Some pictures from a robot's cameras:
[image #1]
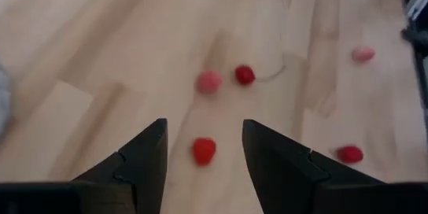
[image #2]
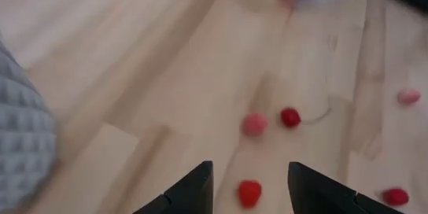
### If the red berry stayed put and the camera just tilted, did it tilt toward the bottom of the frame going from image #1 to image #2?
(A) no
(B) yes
A

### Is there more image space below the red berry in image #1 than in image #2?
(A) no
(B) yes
B

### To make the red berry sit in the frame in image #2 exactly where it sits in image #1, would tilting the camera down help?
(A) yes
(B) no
A

